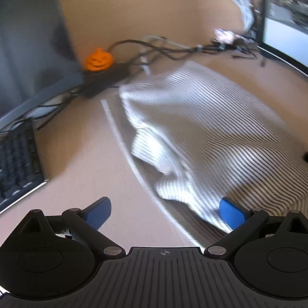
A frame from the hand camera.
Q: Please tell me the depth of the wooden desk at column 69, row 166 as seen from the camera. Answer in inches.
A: 9.8 inches
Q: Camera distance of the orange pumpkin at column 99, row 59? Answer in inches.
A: 13.0 inches
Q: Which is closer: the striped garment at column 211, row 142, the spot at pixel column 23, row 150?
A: the striped garment at column 211, row 142
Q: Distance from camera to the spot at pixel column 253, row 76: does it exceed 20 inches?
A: no
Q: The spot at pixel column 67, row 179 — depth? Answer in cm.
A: 23.4 centimetres
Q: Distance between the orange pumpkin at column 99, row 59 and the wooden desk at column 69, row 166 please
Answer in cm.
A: 23.4 centimetres
